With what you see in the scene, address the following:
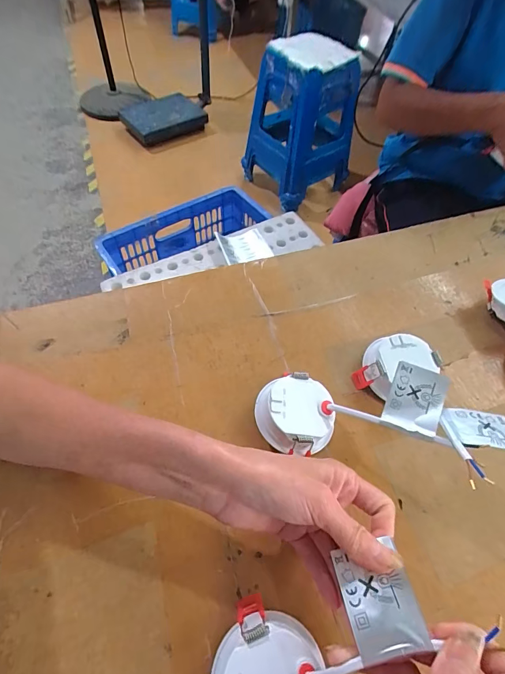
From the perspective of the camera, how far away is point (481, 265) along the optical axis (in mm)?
460

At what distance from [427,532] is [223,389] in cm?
20.6

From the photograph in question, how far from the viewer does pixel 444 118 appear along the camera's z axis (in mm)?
661

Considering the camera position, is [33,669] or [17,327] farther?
[17,327]

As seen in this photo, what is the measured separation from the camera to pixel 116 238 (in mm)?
1045

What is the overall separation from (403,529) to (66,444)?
0.264 metres

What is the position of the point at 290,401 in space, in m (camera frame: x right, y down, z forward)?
(0.033, 0.055, 0.314)

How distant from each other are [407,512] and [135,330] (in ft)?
0.996

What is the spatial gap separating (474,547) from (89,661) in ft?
0.949

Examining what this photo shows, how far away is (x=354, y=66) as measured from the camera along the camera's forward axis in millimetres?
1364

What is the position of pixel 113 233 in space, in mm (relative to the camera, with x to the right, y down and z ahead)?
(-391, -290, 1029)

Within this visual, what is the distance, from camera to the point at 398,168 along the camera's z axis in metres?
0.822

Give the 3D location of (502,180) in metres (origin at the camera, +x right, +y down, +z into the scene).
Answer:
(0.534, -0.334, 0.778)

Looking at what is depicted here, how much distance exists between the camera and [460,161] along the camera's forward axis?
29.03 inches

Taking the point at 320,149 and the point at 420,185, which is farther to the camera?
the point at 320,149

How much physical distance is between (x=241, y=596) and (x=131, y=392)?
0.191 m

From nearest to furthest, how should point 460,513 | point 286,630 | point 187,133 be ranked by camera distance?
point 286,630 < point 460,513 < point 187,133

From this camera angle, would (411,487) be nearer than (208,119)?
Yes

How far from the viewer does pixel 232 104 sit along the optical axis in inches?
91.59

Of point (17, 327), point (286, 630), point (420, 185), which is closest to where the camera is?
point (286, 630)

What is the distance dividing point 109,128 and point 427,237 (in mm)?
2425

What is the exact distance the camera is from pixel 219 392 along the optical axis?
346mm

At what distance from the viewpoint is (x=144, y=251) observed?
1.143m
